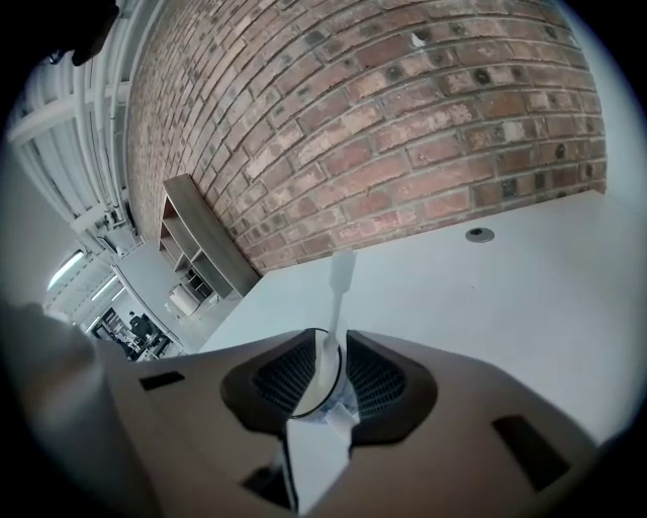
Which is closer: the surface at (245, 255), the surface at (248, 326)? Answer: The surface at (248, 326).
Pick the nearer of the surface at (283, 178) and the surface at (267, 219). Answer: The surface at (283, 178).
Say the depth of the surface at (189, 197). Measure in centimetres. No need to be exact. Answer: 47 centimeters.
How far back from the lens is the surface at (393, 320)? Measure in centimetres. No need to be exact. Answer: 22 centimeters.
What's the depth to the surface at (265, 226)? Measure in centimetres. No need to be exact. Answer: 50 centimeters.
The surface at (283, 178) to the surface at (248, 326), how far? Measure in centimetres. No need to be exact. Answer: 42 centimeters.
